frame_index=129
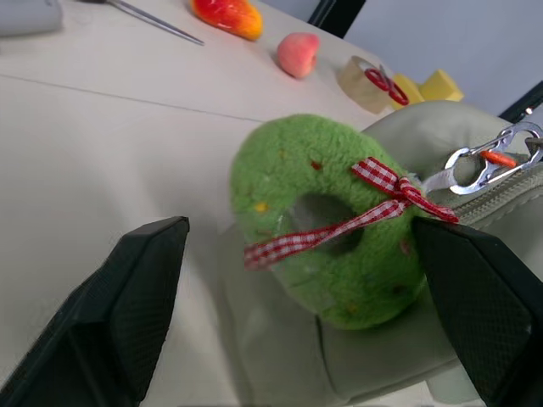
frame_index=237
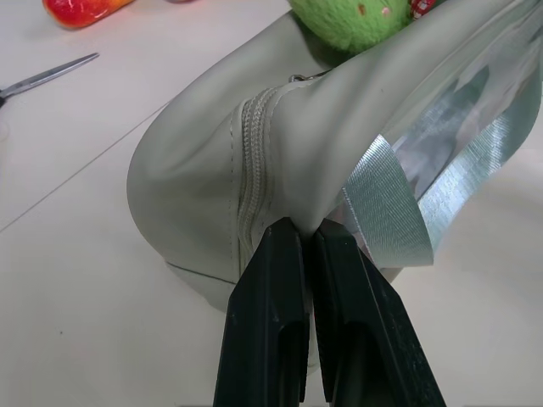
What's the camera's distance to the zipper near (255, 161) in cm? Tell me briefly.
10 centimetres.

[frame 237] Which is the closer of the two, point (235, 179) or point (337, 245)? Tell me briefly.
The nearer one is point (337, 245).

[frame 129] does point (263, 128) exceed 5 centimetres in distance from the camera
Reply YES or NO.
YES

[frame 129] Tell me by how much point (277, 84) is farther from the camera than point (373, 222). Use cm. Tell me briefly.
34 centimetres.

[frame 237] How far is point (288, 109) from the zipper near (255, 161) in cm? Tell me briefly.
I get 2 centimetres.

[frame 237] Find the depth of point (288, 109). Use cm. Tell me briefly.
That's 9 centimetres.

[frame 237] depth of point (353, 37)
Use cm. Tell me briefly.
The camera is 13 centimetres from point (353, 37).

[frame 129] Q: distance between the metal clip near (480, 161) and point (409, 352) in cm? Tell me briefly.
Best guess: 7 centimetres.

